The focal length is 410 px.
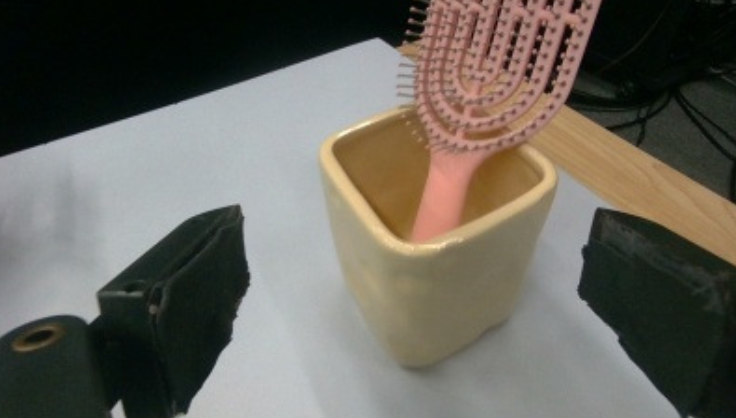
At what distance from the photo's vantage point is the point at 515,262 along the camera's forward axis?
179 mm

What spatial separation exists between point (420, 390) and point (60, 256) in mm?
274

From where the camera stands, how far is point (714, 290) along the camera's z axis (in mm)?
61

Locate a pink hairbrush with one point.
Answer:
(494, 69)

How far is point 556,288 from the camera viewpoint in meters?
0.249

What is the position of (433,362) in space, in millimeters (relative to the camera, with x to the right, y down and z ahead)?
(35, 82, 216)

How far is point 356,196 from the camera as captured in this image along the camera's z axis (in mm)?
159

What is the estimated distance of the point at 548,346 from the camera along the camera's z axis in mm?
225

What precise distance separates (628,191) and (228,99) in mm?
387

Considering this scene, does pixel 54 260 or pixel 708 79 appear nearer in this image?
pixel 54 260

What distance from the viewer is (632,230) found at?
0.251 ft

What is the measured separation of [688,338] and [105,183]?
0.400 meters

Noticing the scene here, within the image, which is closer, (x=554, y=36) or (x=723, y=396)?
(x=723, y=396)

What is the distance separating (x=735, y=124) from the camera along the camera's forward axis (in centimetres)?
126.8

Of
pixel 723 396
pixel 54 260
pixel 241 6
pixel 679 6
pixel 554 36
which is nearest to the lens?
pixel 723 396

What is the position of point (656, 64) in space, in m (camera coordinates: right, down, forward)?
(0.891, -0.446, 1.226)

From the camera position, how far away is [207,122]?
0.401 metres

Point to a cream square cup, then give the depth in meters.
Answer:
(438, 262), 0.146 meters

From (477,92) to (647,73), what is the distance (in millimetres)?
1423
